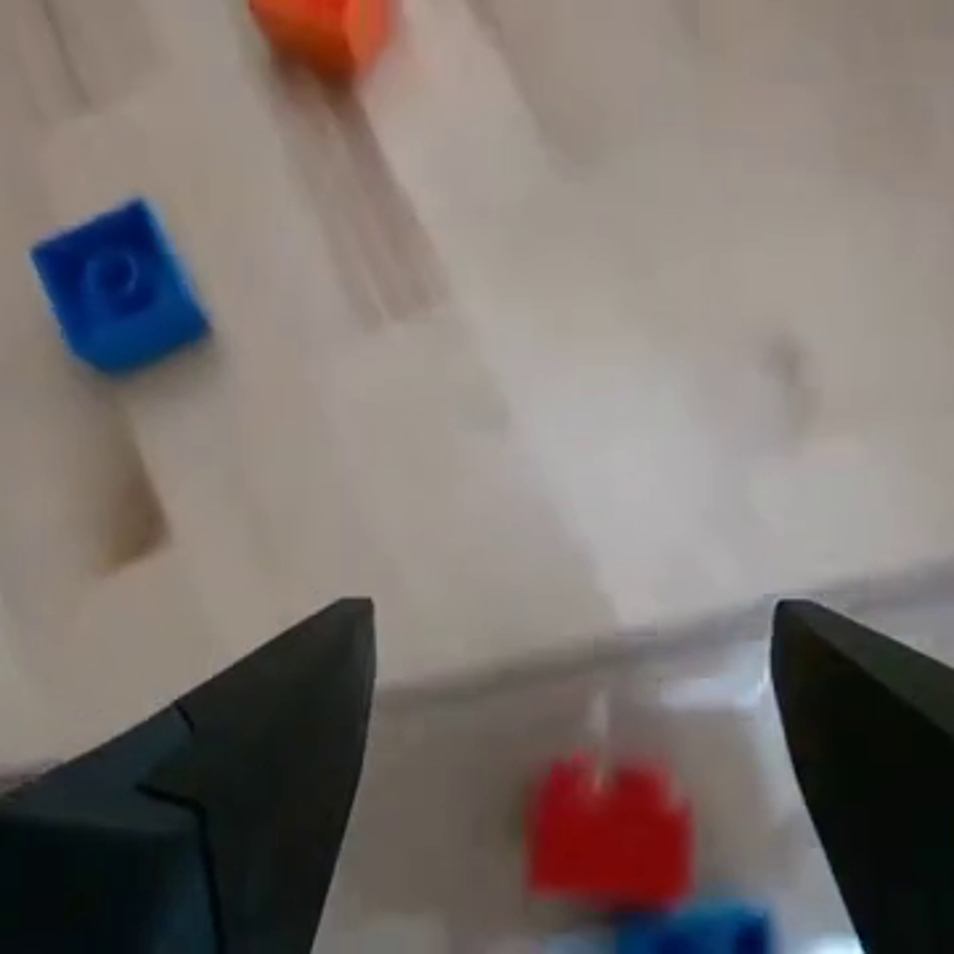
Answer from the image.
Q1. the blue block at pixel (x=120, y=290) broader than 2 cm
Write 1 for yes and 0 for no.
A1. 1

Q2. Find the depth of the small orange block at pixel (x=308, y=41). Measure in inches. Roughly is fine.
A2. 9 in

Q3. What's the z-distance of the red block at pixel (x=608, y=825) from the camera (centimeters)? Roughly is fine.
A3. 18 cm

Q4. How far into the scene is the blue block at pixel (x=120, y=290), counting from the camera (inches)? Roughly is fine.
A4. 9 in

